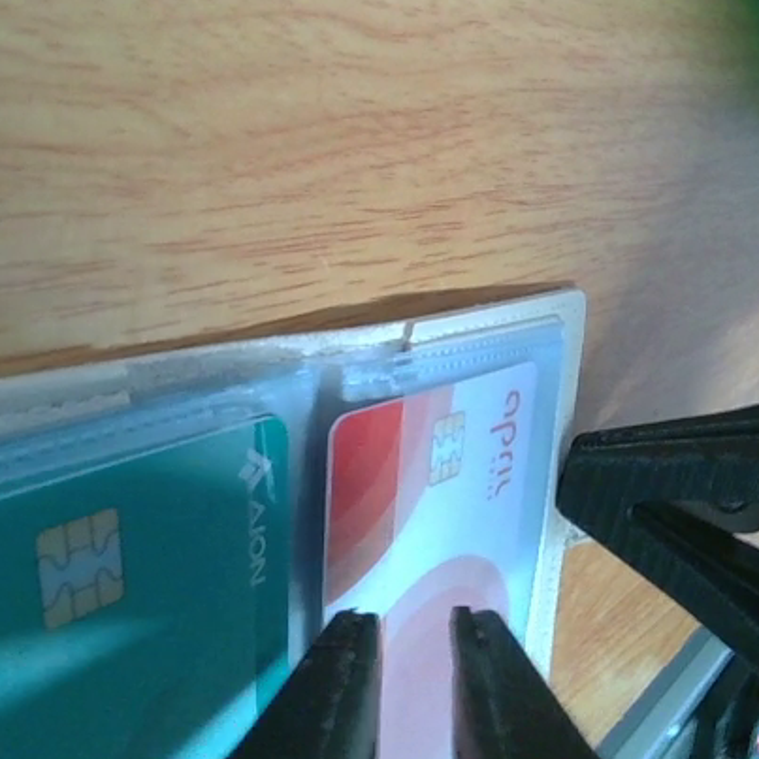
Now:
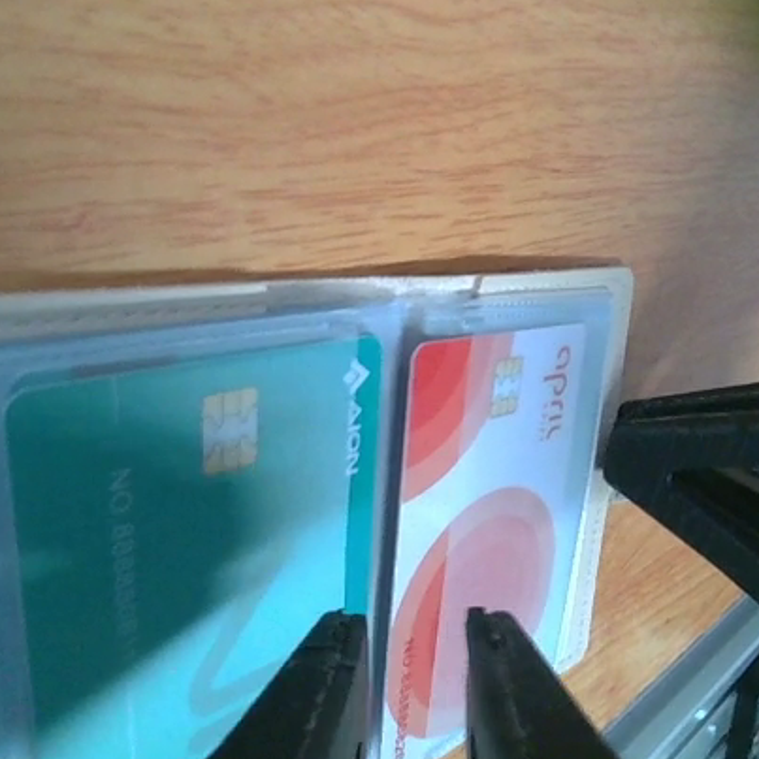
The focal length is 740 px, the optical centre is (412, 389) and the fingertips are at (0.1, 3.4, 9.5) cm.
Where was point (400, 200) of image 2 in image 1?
[348, 244]
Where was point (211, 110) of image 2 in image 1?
[110, 146]
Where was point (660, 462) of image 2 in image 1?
[620, 494]
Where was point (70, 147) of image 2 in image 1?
out of view
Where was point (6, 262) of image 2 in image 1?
out of view
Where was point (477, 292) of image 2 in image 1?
[408, 342]
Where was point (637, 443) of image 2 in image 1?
[595, 473]
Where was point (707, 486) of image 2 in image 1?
[670, 521]
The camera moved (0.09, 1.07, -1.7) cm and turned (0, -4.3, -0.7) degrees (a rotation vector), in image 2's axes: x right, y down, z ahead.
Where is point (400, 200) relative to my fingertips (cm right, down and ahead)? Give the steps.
Match in image 1: (348, 244)
Lens distortion: small
Corrected for the turn = (348, 244) rotated by (0, 4.3, 0.7) degrees = (405, 244)
Shift in y = 244 - 200 = 44 px
Pixels from centre = 244 - 389 = -145 px
Depth = (focal length * move down - pixels from centre * move ahead) / shift = (740 * 1.07 - (-145) * (-1.7)) / 44 = (791.8 - 246.5) / 44 = 545.3 / 44 = 12.4 cm
Right of the camera = (x - centre x) * depth / focal length = (400 - 412) * 12.4 / 740 = -0.2 cm
Down from the camera = (y - centre y) * depth / focal length = (200 - 389) * 12.4 / 740 = -3.2 cm
From the fingertips = (right, down, depth) - fingertips = (-0.2, -3.2, 12.4) - (0.1, 3.4, 9.5) = (-0.3, -6.6, 2.9) cm
Is that point where the fingertips would close? no
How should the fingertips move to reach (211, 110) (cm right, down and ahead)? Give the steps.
Match in image 1: (110, 146)
Lens distortion: small
Corrected for the turn = (110, 146) rotated by (0, 4.3, 0.7) degrees = (176, 149)
Shift in y = 149 - 110 = 39 px
Pixels from centre = 149 - 389 = -240 px
Depth = (focal length * move down - pixels from centre * move ahead) / shift = (740 * 1.07 - (-240) * (-1.7)) / 39 = (791.8 - 408) / 39 = 383.8 / 39 = 9.8 cm
Right of the camera = (x - centre x) * depth / focal length = (211 - 412) * 9.8 / 740 = -2.7 cm
Down from the camera = (y - centre y) * depth / focal length = (110 - 389) * 9.8 / 740 = -3.7 cm
From the fingertips = (right, down, depth) - fingertips = (-2.7, -3.7, 9.8) - (0.1, 3.4, 9.5) = (-2.8, -7.1, 0.3) cm
Is that point where the fingertips would close? no
